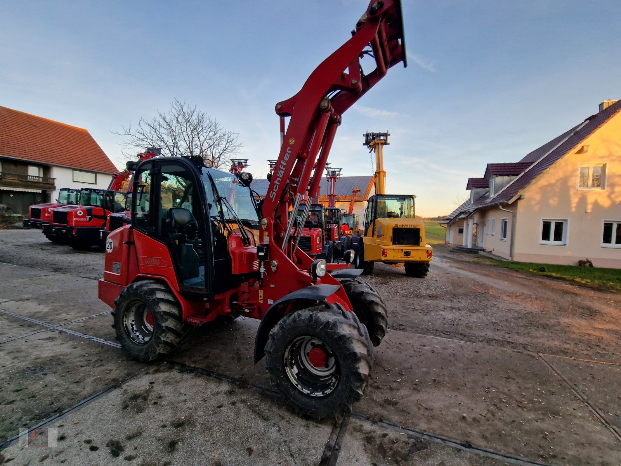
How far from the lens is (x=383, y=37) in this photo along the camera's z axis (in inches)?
125

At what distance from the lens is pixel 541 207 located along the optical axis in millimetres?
14727

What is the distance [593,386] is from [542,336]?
177 cm

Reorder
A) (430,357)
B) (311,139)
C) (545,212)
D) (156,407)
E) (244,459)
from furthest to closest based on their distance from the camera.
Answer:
(545,212), (430,357), (311,139), (156,407), (244,459)

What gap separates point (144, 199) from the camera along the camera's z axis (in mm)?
3951

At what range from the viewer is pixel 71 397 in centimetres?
302

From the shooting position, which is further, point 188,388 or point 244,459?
point 188,388

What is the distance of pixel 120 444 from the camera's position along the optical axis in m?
2.44

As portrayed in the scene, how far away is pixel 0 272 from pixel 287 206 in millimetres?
9498

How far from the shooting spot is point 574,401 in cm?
325

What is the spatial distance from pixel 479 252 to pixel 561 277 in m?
9.64

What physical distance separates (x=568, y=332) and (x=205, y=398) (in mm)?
6140

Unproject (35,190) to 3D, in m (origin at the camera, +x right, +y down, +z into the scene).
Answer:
(-23.81, -3.64, 26.45)

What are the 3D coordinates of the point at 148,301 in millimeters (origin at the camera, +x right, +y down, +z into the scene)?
(-1887, 795, 3570)

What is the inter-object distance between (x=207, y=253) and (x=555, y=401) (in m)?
4.08

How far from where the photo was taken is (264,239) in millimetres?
3514

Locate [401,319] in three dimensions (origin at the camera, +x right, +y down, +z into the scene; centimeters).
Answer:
(175, 166, 590)

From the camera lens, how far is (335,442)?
2.52 m

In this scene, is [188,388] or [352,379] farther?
[188,388]

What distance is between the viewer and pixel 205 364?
3787mm

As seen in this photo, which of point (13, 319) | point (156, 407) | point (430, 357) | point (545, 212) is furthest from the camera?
point (545, 212)

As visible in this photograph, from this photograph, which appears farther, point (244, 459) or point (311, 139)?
point (311, 139)

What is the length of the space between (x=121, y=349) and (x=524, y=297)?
30.0 feet
